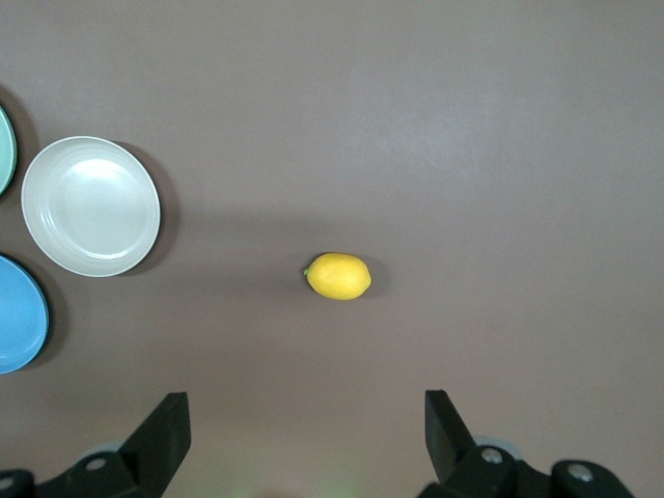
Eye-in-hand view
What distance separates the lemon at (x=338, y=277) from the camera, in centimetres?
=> 53.1 centimetres from the camera.
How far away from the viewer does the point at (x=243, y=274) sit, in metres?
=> I'd say 0.596 metres.
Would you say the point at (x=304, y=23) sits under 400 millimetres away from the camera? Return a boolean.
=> false
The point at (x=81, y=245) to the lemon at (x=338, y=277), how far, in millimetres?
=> Around 385 millimetres, point to point.
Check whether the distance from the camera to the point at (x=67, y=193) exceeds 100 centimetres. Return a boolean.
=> false
